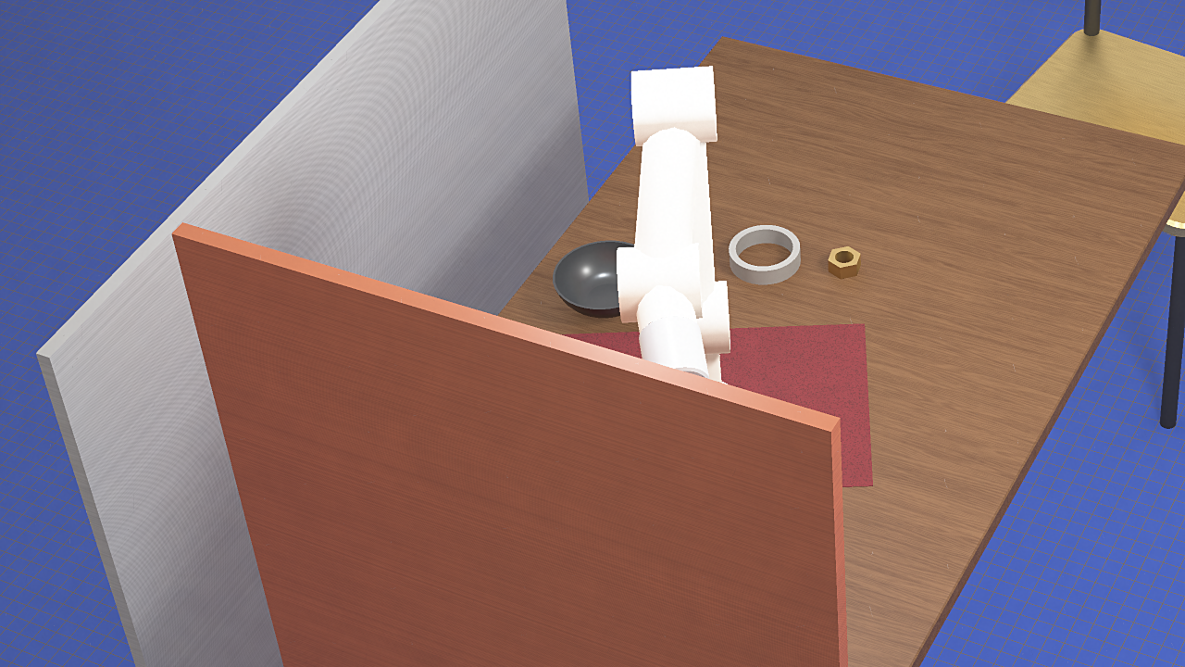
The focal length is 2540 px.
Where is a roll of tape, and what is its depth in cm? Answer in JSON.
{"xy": [766, 271], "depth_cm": 332.1}
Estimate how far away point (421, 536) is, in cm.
276.9
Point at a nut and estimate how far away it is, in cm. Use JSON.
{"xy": [840, 265], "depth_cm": 332.0}
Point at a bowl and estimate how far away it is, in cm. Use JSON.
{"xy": [591, 279], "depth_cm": 336.3}
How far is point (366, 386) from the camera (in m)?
2.642
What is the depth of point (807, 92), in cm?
363.8
